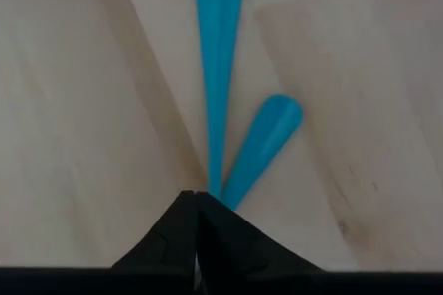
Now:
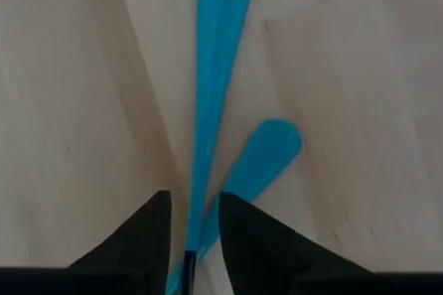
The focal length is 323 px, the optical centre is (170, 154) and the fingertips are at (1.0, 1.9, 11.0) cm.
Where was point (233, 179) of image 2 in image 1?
[245, 152]
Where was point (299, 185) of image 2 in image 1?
[304, 150]
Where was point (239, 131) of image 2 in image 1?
[246, 110]
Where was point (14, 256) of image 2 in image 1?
[62, 241]
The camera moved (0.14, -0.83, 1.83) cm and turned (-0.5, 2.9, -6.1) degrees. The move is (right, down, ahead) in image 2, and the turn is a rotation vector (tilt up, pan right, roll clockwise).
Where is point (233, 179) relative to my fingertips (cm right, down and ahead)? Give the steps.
Same point in image 1: (245, 152)
Lens distortion: small
With the camera's turn undone = (245, 152) rotated by (0.5, -2.9, 6.1) degrees = (228, 156)
Shift in y = 156 - 179 = -23 px
Pixels from centre = 156 - 154 = 2 px
Depth = (focal length * move down - pixels from centre * move ahead) / shift = (323 * (-0.83) - 2 * 1.83) / (-23) = (-268.09 - 3.66) / (-23) = -271.75 / (-23) = 11.8 cm
Right of the camera = (x - centre x) * depth / focal length = (233 - 170) * 11.8 / 323 = 2.3 cm
Down from the camera = (y - centre y) * depth / focal length = (179 - 154) * 11.8 / 323 = 0.9 cm
From the fingertips = (right, down, depth) - fingertips = (2.3, 0.9, 11.8) - (1.0, 1.9, 11.0) = (1.3, -1.0, 0.8) cm
Between the fingers? maybe
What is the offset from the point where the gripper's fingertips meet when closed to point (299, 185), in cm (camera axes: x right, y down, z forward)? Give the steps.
Same point in image 1: (304, 150)
Lens distortion: small
With the camera's turn undone = (304, 150) rotated by (0.5, -2.9, 6.1) degrees = (285, 160)
Shift in y = 160 - 185 = -25 px
Pixels from centre = 160 - 154 = 6 px
Depth = (focal length * move down - pixels from centre * move ahead) / shift = (323 * (-0.83) - 6 * 1.83) / (-25) = (-268.09 - 10.98) / (-25) = -279.07 / (-25) = 11.2 cm
Right of the camera = (x - centre x) * depth / focal length = (299 - 170) * 11.2 / 323 = 4.5 cm
Down from the camera = (y - centre y) * depth / focal length = (185 - 154) * 11.2 / 323 = 1.1 cm
From the fingertips = (right, down, depth) - fingertips = (4.5, 1.1, 11.2) - (1.0, 1.9, 11.0) = (3.5, -0.8, 0.2) cm
Between the fingers? maybe
